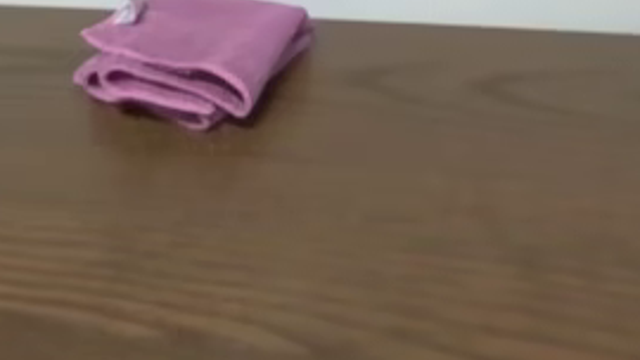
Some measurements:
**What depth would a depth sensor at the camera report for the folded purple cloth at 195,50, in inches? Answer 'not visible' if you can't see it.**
18.2

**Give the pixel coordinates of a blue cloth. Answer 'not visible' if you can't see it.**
not visible

